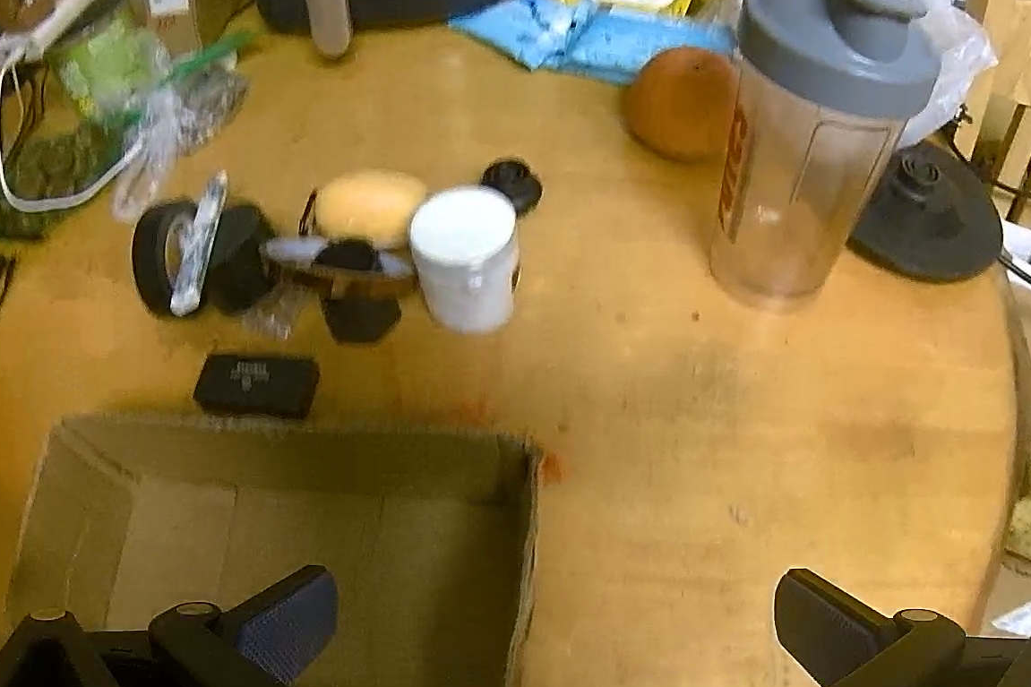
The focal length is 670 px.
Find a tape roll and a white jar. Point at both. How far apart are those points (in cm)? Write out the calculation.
Tape roll: at (163, 261), depth ~ 32.0 cm
White jar: at (468, 263), depth ~ 31.3 cm
Offset in the image plane ~ 17.7 cm
Depth offset = 32.0 - 31.3 = 0.7 cm
Straight-line distance = sqrt(offset in the image plane**2 + depth offset**2) = sqrt(17.7**2 + 0.7**2) = 17.7 cm
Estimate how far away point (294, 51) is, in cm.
51.7
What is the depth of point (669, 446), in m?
0.332
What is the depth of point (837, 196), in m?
0.285
